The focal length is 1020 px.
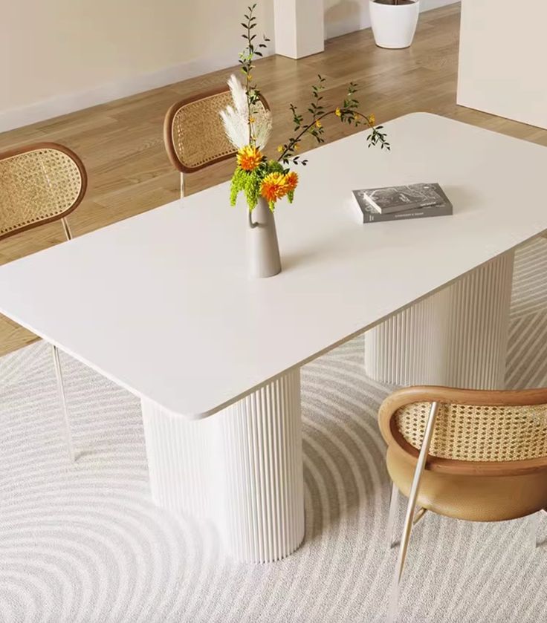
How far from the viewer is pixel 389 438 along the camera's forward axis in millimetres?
2029

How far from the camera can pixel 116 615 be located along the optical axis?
7.84ft

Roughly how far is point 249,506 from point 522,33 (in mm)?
3488

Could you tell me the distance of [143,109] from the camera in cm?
561

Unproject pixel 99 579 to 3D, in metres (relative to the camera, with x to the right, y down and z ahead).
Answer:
(-0.42, 0.66, 2.50)

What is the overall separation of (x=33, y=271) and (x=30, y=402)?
896 mm

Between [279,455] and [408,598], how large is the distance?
1.49 feet

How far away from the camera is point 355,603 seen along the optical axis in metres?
2.39

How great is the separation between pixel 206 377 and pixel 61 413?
1.28 m

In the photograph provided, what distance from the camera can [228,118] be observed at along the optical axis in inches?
85.3

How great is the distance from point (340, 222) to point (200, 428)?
62cm

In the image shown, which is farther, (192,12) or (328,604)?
(192,12)

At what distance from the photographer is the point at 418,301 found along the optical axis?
2.23 metres

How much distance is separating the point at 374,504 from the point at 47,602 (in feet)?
2.85

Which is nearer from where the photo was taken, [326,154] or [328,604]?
[328,604]

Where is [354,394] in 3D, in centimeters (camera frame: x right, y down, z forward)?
(25, 26, 315)

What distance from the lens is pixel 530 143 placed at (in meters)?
3.05

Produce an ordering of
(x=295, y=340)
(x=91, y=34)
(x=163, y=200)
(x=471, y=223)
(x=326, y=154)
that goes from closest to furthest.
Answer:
(x=295, y=340) < (x=471, y=223) < (x=326, y=154) < (x=163, y=200) < (x=91, y=34)

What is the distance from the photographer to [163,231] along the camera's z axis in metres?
2.58

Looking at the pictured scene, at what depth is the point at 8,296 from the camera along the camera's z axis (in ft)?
7.55

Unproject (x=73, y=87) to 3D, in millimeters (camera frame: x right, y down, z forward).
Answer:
(-1083, -1214, 5520)

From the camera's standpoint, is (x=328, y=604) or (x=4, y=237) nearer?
(x=328, y=604)

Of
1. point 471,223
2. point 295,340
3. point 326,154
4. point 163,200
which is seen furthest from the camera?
point 163,200
